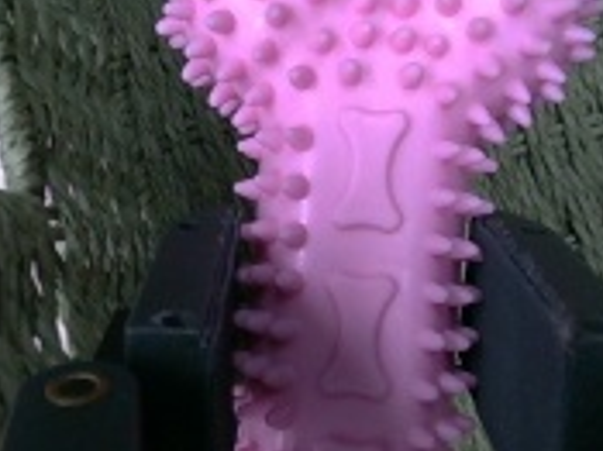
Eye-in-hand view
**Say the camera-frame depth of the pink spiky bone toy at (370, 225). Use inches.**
3.2 in

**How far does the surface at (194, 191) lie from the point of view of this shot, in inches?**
7.8 in

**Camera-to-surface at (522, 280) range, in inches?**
3.2 in

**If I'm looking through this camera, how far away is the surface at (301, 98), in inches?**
3.2 in

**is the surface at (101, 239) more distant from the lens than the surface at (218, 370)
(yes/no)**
yes

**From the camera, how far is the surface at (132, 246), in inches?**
7.0 in

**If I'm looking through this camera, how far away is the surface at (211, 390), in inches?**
2.7 in

